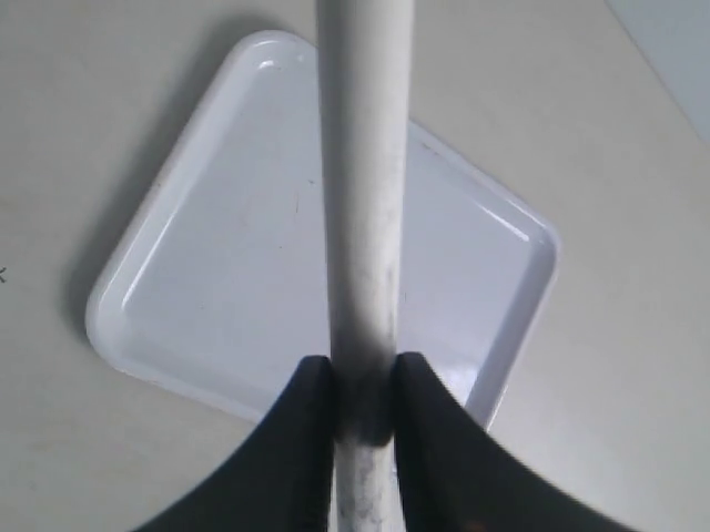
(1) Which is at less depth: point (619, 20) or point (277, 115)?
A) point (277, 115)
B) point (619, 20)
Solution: A) point (277, 115)
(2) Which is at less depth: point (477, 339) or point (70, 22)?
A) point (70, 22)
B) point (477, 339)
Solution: A) point (70, 22)
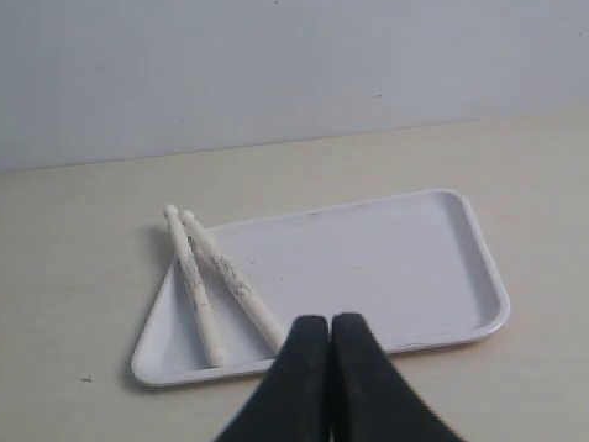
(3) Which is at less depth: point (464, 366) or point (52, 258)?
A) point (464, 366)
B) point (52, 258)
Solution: A) point (464, 366)
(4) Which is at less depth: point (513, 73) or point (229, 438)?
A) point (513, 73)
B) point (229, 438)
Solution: B) point (229, 438)
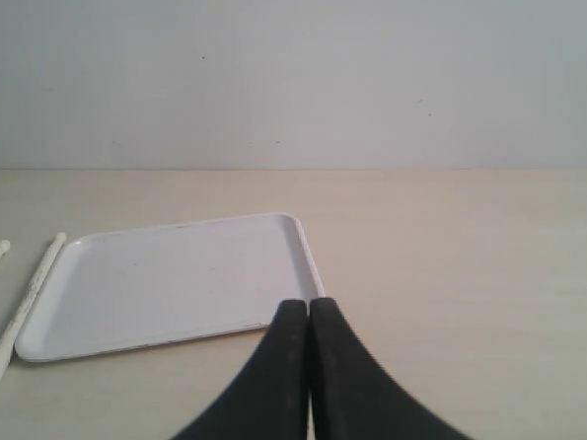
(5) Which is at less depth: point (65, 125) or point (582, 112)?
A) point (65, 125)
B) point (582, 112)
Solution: B) point (582, 112)
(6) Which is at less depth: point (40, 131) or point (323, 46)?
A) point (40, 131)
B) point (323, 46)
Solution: B) point (323, 46)
